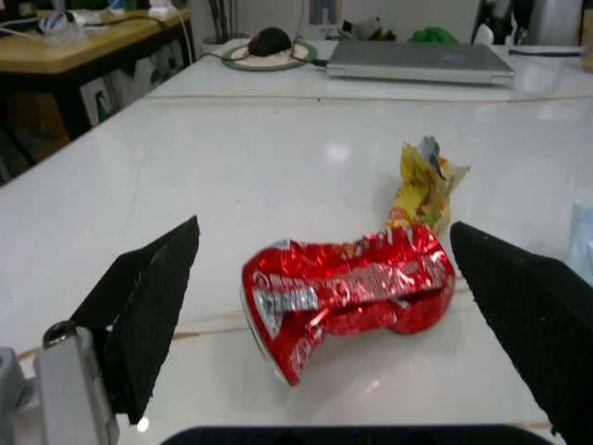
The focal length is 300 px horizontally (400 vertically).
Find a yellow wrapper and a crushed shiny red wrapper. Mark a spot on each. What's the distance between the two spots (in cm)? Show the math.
Yellow wrapper: pixel (421, 203), depth ≈ 25.9 cm
Crushed shiny red wrapper: pixel (390, 280), depth ≈ 18.4 cm
Difference in the image plane ≈ 6.5 cm
Depth difference = 25.9 - 18.4 = 7.5 cm
Straight-line distance = √(difference in the image plane² + depth difference²) = √(6.5² + 7.5²) = 9.9 cm
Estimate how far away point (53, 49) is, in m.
0.97
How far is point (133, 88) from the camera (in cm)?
235.1
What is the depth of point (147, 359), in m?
0.08
